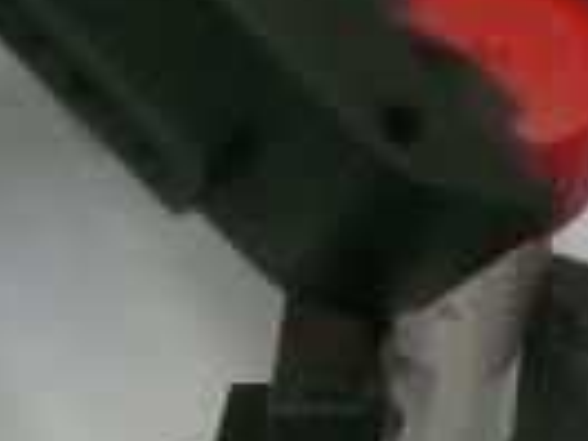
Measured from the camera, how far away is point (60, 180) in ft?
0.883

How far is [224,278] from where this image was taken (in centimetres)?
24.6

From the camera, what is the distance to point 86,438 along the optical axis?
22.1cm

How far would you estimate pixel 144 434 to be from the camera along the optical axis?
0.221 metres

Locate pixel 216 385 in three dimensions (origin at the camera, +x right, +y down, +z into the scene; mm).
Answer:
(-18, 39, 228)

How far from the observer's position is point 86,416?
0.225m

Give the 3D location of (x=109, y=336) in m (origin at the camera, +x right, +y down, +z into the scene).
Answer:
(-0.045, 0.028, 0.237)

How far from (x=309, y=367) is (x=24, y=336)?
0.175m

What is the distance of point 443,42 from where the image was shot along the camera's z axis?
60 millimetres

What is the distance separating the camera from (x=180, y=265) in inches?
9.82

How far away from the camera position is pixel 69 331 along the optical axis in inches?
9.40

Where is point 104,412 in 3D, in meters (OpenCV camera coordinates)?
(-0.044, 0.045, 0.225)

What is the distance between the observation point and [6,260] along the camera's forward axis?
254 mm
